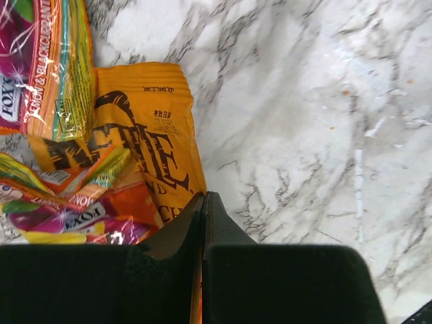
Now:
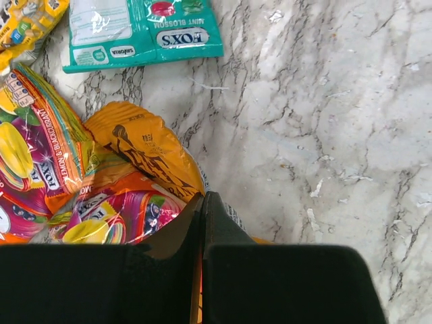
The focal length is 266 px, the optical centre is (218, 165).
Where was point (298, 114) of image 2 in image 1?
[385, 28]
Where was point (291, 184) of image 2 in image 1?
[349, 117]
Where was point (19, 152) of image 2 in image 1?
out of view
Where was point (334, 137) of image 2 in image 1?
[416, 68]
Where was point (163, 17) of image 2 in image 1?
out of view
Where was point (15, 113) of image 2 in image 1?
out of view
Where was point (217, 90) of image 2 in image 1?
out of view
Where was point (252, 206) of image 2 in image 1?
[295, 137]
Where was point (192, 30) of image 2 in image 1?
out of view
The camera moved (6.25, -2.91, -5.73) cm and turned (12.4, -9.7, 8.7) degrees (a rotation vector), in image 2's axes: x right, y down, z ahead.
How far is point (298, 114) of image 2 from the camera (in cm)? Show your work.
In image 1: (385, 28)
Lens distortion: small
With the camera's turn undone = (385, 28) rotated by (-12.4, 9.7, -8.7) degrees = (414, 56)
Disparity in x = 414 - 298 = 116 px
Pixels from centre = 414 - 218 = 196 px
Depth = (focal length * move right - pixels from centre * move ahead) / disparity = (266 * 6.25 - 196 * (-5.73)) / 116 = (1662.5 - (-1123.08)) / 116 = 2785.58 / 116 = 24.0 cm
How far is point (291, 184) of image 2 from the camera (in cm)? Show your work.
In image 1: (349, 117)
Lens distortion: small
With the camera's turn undone = (349, 117) rotated by (-12.4, 9.7, -8.7) degrees = (401, 149)
Disparity in x = 401 - 291 = 110 px
Pixels from centre = 401 - 218 = 183 px
Depth = (focal length * move right - pixels from centre * move ahead) / disparity = (266 * 6.25 - 183 * (-5.73)) / 110 = (1662.5 - (-1048.59)) / 110 = 2711.09 / 110 = 24.6 cm
